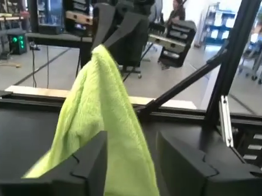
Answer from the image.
(1) For this frame, decide whether the end effector is aligned with the towel seen at (102,111) to within 0.033 m. (Y/N)
Solution: Y
(2) How far should I advance the hand so its fingertips are level with the towel seen at (102,111)?
Solution: I'd say 0.034 m.
